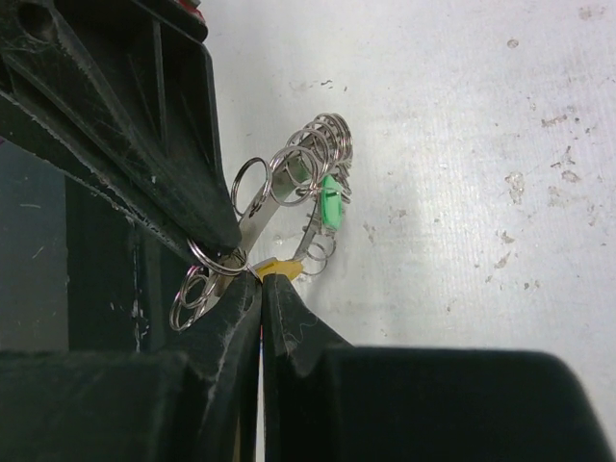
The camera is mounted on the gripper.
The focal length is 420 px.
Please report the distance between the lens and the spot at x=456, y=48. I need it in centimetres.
30.9 cm or so.

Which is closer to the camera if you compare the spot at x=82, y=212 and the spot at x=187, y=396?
The spot at x=187, y=396 is nearer the lens.

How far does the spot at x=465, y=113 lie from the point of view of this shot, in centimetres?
The spot at x=465, y=113 sits about 30.3 cm away.

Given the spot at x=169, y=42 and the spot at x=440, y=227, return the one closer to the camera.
The spot at x=169, y=42 sits closer.

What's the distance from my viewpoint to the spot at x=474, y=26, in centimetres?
The depth is 30.8 cm.

